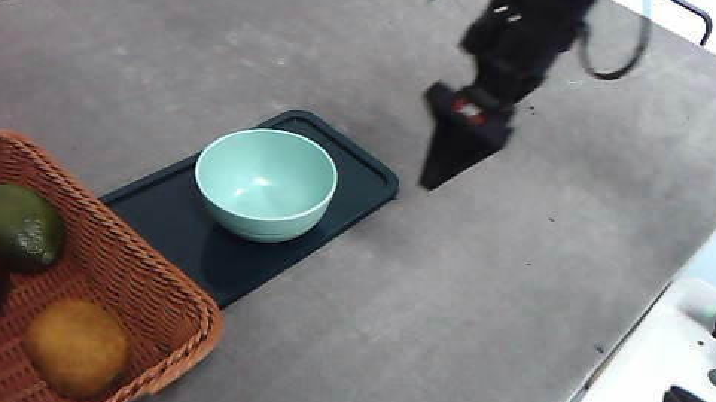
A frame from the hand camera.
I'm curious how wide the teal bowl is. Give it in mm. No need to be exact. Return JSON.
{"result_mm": 119}
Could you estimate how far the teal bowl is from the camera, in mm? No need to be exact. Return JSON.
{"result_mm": 645}
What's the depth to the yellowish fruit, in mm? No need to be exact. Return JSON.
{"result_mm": 450}
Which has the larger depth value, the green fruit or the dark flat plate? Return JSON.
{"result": "dark flat plate"}
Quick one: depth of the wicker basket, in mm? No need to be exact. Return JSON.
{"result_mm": 497}
